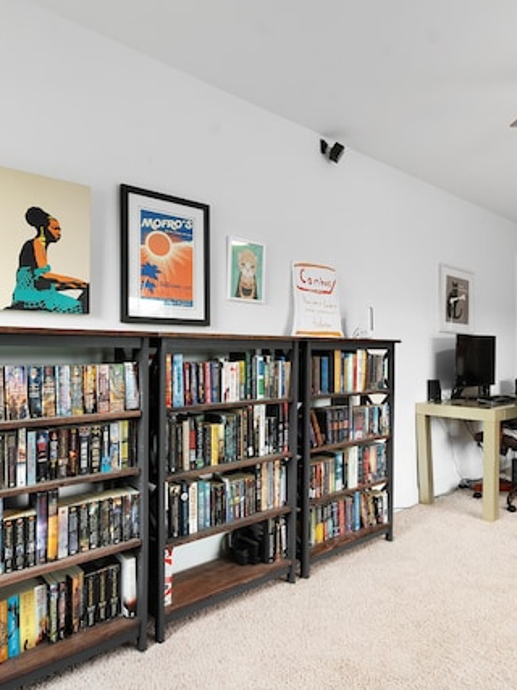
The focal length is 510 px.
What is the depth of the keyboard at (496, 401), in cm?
409.6
